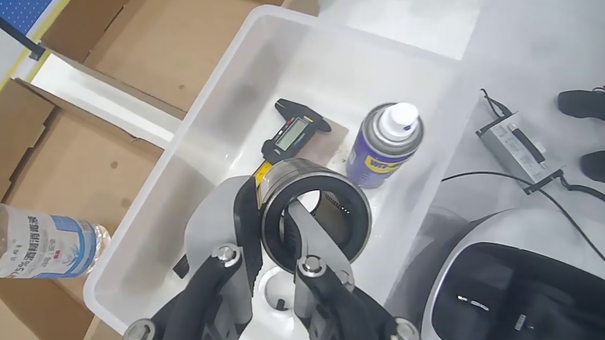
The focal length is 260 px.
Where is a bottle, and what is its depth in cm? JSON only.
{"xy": [49, 251], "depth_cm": 22.8}
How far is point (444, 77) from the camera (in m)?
0.196
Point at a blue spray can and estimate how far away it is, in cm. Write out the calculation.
Pixel: (390, 134)
Endpoints: (361, 125), (405, 161)
Size in pixels = sqrt((405 - 361)^2 + (161 - 125)^2) = 57 px
True size ≈ 4.1 cm
Depth = focal length * true size / size in pixels = 260 * 4.1 / 57 = 18.7 cm
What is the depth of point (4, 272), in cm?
20.1
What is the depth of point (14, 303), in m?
0.251
